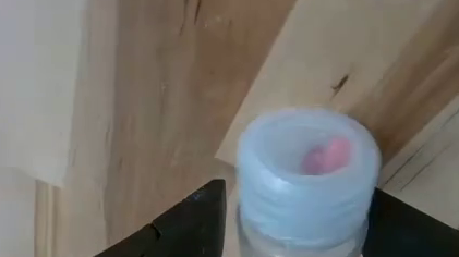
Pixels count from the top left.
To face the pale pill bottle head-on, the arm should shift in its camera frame up.
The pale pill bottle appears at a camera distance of 80 mm.
